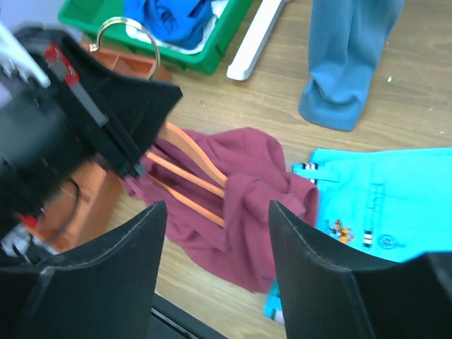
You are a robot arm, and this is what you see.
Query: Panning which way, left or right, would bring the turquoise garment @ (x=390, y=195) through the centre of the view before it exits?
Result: right
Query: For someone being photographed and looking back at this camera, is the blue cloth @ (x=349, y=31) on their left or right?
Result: left
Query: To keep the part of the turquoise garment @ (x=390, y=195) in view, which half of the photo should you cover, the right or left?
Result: left
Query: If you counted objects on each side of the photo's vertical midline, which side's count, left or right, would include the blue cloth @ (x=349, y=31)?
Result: right
